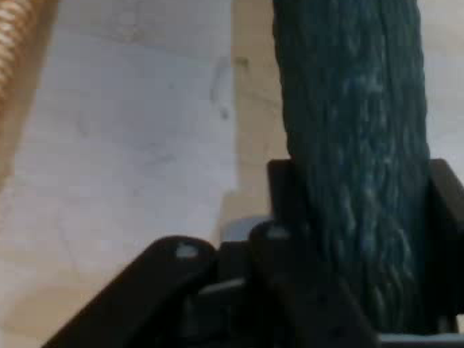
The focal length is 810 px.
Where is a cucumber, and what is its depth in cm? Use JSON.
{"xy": [348, 37], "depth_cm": 16.3}
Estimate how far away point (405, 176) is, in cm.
15.7
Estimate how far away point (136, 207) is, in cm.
25.5
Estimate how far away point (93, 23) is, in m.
0.275
